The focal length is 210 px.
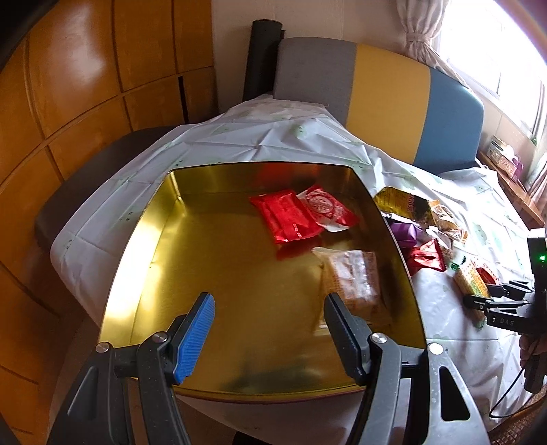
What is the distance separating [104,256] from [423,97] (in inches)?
47.87

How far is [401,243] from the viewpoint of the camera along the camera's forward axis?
22.3 cm

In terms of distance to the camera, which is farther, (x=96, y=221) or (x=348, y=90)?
(x=348, y=90)

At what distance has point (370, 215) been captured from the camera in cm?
23.7

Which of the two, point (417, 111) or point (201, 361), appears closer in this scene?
point (201, 361)

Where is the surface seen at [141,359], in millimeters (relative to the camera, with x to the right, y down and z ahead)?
(-47, 44, 57)

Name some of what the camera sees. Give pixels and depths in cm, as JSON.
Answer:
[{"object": "gold box", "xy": [218, 274], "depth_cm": 22.3}]

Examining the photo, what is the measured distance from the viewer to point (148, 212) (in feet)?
0.74

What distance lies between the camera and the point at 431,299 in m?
0.19

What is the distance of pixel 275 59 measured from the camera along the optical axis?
0.80 metres

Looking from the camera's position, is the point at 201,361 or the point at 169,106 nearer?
the point at 201,361

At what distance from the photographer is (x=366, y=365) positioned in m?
0.06

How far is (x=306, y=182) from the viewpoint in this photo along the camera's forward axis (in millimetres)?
301

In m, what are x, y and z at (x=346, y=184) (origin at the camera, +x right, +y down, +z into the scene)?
(0.117, -0.082, 0.293)

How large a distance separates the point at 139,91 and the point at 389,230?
103.0 cm

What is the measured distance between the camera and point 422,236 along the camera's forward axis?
0.813 ft

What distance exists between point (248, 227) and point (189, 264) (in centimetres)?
8.7

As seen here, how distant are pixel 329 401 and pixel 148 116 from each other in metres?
1.11
